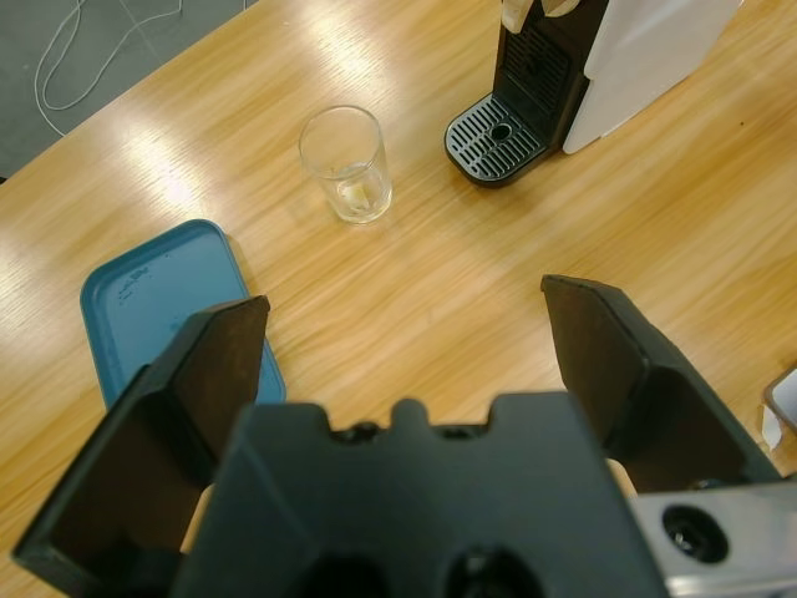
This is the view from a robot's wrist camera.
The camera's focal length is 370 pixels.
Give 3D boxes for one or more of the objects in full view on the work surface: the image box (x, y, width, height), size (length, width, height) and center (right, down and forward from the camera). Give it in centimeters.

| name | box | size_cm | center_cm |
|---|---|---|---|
| clear drinking glass | [299, 106, 93, 117] | [7.5, 7.3, 8.1] | [-4.4, -12.0, 36.0] |

